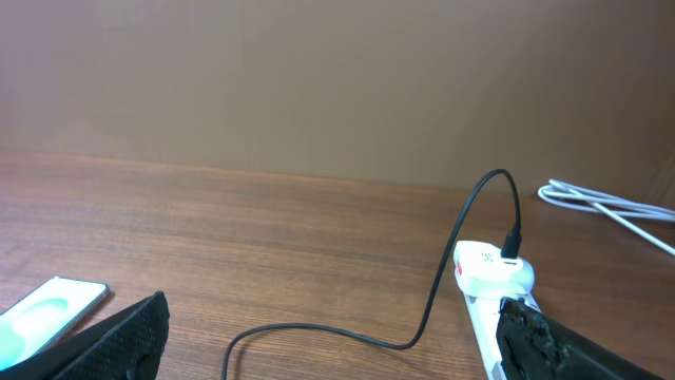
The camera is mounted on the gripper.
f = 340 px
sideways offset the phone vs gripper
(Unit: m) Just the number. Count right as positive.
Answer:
-0.266
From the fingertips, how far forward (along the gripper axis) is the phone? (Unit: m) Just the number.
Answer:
0.166
